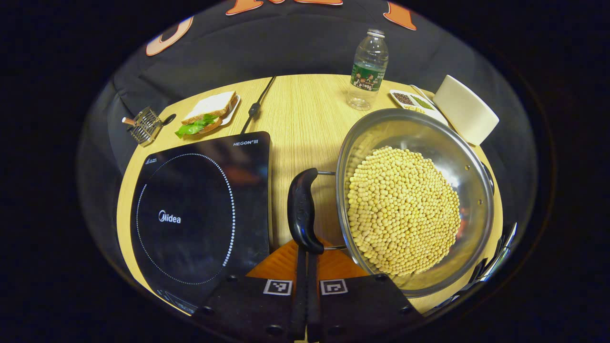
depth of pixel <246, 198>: 0.151 m.
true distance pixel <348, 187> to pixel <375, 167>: 0.052 m.
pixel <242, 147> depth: 0.184 m.
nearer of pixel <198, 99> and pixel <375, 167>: Pixel <375, 167>.
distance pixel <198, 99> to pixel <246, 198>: 0.501 m.
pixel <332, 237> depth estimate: 0.168 m.
